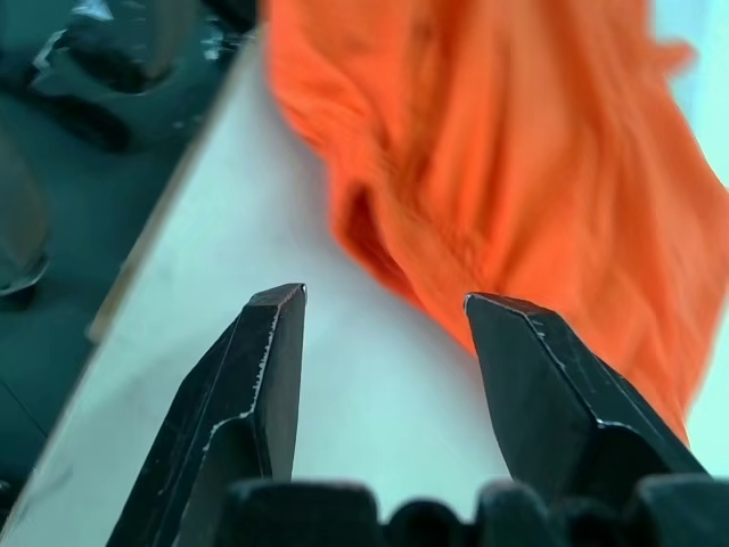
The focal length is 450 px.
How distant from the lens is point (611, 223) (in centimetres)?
24.0

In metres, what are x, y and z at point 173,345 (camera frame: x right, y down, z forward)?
(-0.055, 0.022, 0.133)

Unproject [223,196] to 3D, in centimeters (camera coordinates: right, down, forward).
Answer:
(-4.4, -2.5, 14.6)

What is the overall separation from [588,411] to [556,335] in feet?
0.05

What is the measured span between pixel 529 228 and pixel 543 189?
0.080ft

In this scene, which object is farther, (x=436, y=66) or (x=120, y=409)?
(x=436, y=66)

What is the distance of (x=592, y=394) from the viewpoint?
0.06 meters

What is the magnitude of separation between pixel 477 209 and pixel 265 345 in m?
0.13

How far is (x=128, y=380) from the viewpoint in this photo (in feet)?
0.41

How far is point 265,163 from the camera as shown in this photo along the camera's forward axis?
15.3 centimetres

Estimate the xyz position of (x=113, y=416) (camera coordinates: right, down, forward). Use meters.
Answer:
(-0.067, 0.039, 0.121)

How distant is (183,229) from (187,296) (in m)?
0.02

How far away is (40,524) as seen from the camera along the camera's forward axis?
0.360 feet

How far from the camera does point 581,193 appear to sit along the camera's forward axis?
22.0cm

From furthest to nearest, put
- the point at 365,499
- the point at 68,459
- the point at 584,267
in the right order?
the point at 584,267 → the point at 68,459 → the point at 365,499

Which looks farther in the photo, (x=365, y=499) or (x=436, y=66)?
(x=436, y=66)

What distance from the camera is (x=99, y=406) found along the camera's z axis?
119mm

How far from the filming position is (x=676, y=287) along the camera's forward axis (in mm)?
257

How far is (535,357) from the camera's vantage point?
0.07 m

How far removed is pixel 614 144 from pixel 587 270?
0.278 feet

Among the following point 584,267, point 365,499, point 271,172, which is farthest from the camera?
point 584,267

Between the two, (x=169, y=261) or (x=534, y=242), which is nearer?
(x=169, y=261)

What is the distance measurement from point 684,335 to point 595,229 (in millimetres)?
97
